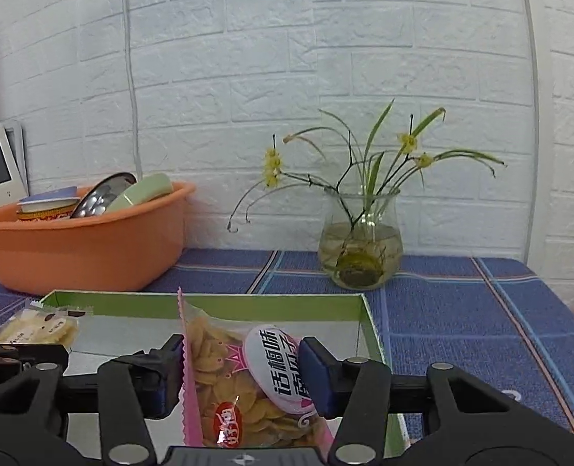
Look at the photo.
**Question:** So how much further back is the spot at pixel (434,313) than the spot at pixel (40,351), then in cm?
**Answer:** 24.9 cm farther.

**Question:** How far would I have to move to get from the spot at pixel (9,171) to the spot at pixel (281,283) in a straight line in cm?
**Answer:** Roughly 61.0 cm.

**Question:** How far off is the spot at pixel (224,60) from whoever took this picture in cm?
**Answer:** 56.3 cm from the camera.

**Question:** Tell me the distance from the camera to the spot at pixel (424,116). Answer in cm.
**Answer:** I'd estimate 53.4 cm.

